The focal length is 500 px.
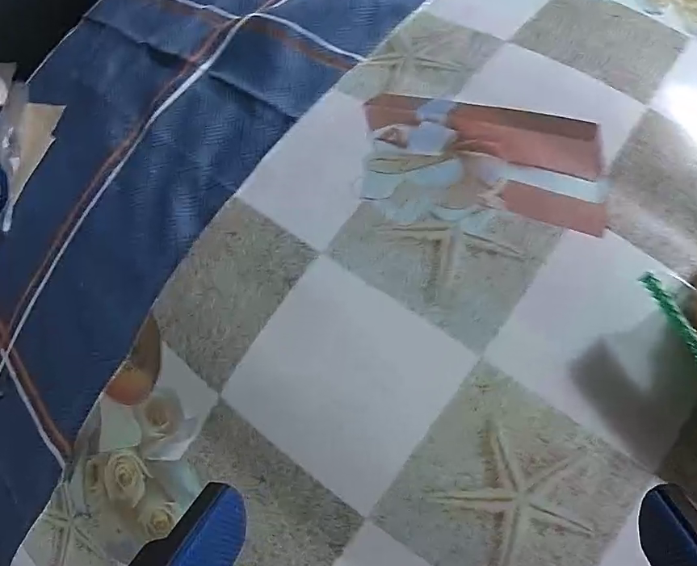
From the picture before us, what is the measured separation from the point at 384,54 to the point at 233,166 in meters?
0.082

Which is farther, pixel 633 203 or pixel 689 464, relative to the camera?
pixel 633 203

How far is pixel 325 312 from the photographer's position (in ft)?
0.553

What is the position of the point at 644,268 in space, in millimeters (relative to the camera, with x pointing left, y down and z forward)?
(-97, -7, 143)

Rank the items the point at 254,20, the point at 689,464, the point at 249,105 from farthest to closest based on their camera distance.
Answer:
the point at 254,20
the point at 249,105
the point at 689,464

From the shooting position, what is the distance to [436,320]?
0.157 meters

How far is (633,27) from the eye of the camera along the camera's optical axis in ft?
0.594

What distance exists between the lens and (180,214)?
0.204 metres

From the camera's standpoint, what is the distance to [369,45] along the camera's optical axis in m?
0.211

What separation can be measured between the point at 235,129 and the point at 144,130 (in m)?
0.061

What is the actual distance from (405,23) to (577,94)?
0.290 feet

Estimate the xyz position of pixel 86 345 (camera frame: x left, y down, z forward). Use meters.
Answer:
(0.118, 0.023, 0.197)

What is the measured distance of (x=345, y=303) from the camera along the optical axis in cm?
16.7

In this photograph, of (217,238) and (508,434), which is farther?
(217,238)

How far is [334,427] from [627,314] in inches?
3.99

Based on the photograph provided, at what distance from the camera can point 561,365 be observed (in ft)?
0.461

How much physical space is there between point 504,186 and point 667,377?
86 millimetres

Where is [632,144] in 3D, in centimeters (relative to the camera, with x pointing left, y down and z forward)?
(-10.4, -5.6, 16.0)

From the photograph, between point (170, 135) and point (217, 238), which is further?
point (170, 135)

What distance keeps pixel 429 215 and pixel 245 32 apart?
0.159 m

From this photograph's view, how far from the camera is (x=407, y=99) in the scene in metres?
0.193

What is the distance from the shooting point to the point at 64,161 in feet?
0.828

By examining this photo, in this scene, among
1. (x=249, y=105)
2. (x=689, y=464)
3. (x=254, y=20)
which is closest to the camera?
(x=689, y=464)
